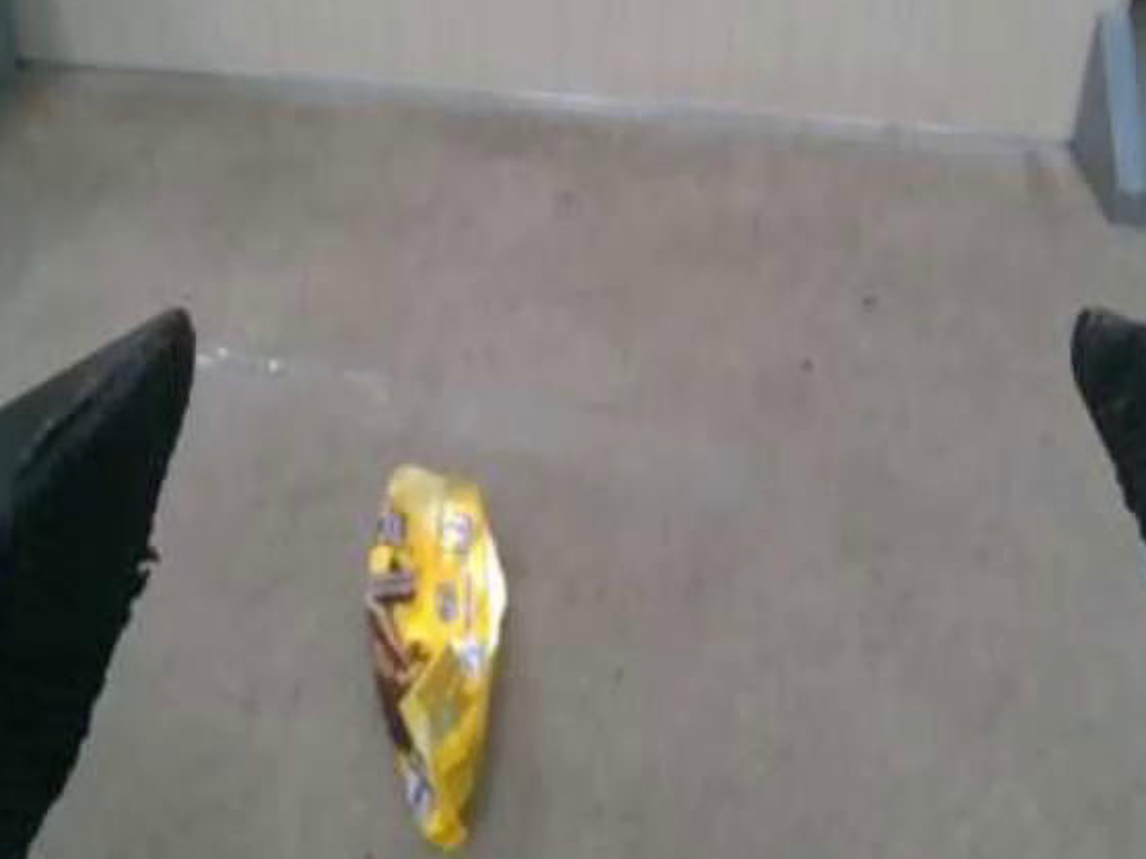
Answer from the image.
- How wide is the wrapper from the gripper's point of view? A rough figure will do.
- Around 3 inches
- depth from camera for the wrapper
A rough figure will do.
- Around 21 inches
